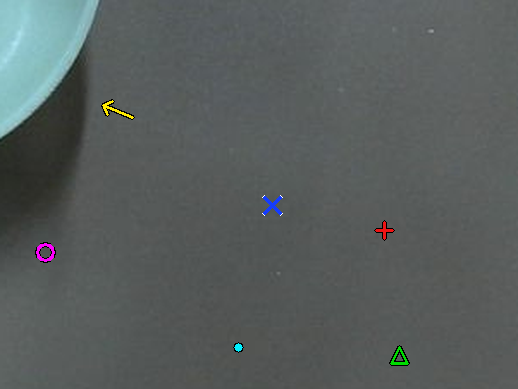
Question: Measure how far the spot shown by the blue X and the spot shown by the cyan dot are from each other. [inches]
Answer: The actual distance between the spot shown by the blue X and the spot shown by the cyan dot is close to 1.9 in.

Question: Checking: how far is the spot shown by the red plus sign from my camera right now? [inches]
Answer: The spot shown by the red plus sign has a depth from the camera of 11.1 in.

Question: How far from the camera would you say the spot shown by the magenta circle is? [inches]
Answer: The spot shown by the magenta circle has a depth from the camera of 10.6 in.

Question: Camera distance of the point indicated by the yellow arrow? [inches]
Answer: Measured from the camera, the point indicated by the yellow arrow is 10.8 in away.

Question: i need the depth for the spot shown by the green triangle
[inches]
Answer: Along the camera's viewing axis, the spot shown by the green triangle is 11.0 in out.

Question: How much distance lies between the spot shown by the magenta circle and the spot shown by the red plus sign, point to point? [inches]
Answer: The actual distance between the spot shown by the magenta circle and the spot shown by the red plus sign is close to 4.6 in.

